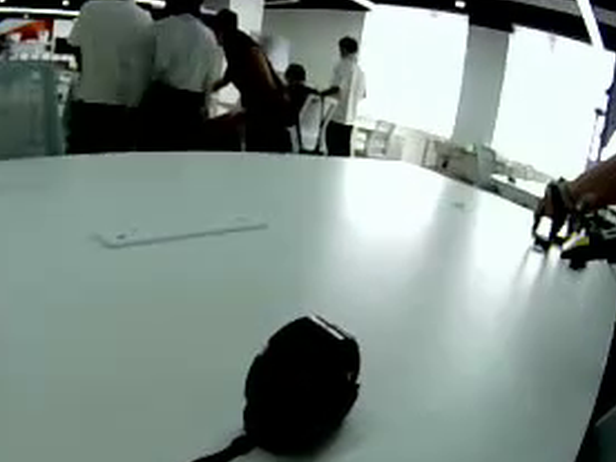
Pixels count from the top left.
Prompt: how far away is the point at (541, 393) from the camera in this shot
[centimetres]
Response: 45.3

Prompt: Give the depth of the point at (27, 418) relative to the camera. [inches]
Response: 10.4

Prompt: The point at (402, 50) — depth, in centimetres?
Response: 704.7

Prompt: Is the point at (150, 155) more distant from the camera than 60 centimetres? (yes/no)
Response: Yes

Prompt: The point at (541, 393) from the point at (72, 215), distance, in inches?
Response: 26.9

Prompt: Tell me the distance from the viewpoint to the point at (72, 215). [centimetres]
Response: 65.9

